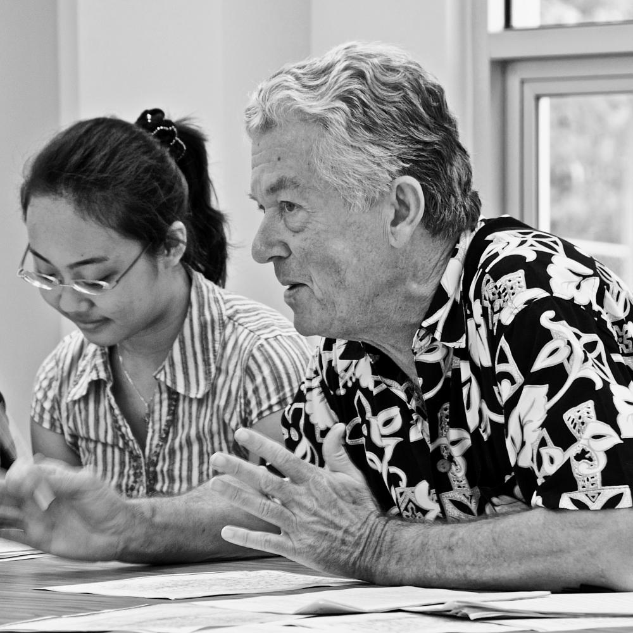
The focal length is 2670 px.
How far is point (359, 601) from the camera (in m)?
2.228
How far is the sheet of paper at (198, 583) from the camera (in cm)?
234.8
